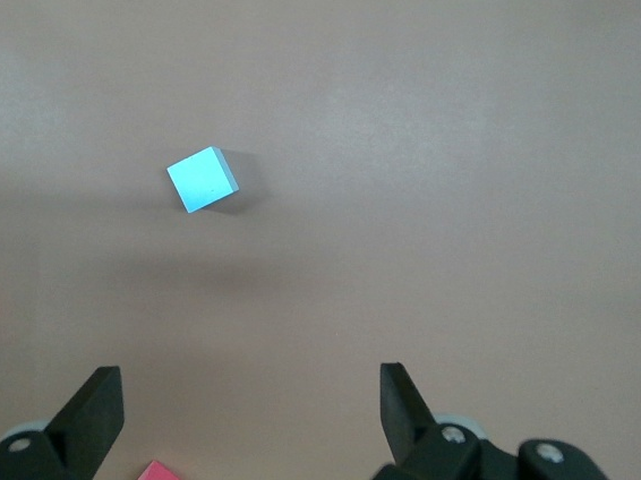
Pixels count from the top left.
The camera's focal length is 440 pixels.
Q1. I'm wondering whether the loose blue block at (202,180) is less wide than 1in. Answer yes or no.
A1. no

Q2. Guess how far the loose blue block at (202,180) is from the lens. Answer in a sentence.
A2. The camera is 19.9in from the loose blue block at (202,180).

